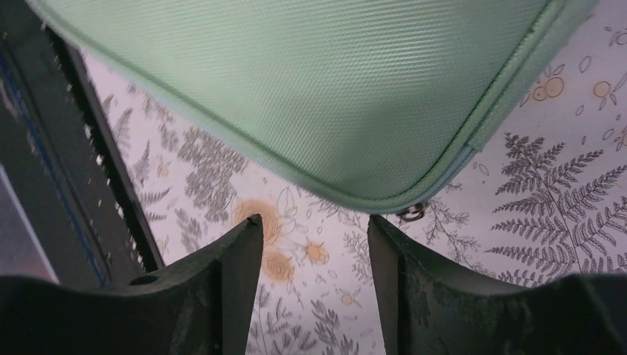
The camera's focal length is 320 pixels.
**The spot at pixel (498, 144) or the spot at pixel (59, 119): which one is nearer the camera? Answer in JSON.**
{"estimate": "spot at pixel (498, 144)"}

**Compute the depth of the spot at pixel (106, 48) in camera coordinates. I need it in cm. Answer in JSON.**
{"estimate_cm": 14.6}

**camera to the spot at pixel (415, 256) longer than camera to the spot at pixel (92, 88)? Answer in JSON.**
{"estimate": false}

